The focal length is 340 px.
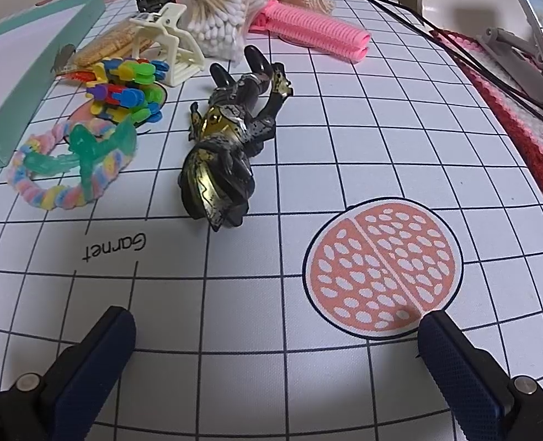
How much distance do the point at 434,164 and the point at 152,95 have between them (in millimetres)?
161

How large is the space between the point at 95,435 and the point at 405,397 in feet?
0.348

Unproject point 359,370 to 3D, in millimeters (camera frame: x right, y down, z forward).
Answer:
(29, 50, 103)

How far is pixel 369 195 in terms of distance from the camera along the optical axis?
14.6 centimetres

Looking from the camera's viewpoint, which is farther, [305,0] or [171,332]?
[305,0]

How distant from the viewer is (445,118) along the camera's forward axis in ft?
0.588

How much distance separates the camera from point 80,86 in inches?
8.27

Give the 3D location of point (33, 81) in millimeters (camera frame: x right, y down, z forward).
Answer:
(-182, -103, 196)

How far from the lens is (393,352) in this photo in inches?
4.14

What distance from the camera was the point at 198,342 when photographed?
111mm

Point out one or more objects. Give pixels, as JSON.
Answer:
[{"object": "pipe-cleaner ring", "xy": [69, 177]}, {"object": "cable", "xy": [406, 14]}, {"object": "blocks", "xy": [127, 91]}, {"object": "green toy", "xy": [91, 149]}]

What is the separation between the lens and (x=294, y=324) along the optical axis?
11.4 cm

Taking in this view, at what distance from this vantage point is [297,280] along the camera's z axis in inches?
4.88

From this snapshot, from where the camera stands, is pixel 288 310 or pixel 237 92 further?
pixel 237 92

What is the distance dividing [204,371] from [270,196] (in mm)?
79

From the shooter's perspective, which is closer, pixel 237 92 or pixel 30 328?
pixel 30 328

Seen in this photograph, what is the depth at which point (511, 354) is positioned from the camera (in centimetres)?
9.9

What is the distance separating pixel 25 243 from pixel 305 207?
0.137 metres
